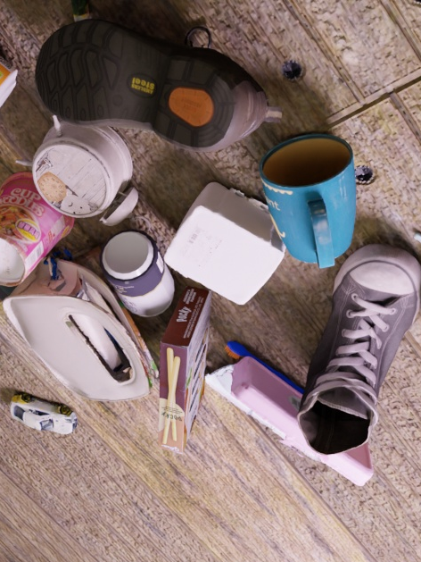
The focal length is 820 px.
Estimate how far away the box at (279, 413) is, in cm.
99.6
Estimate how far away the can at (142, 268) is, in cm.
91.7
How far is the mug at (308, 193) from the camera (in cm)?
77.4
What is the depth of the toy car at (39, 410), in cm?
122.1
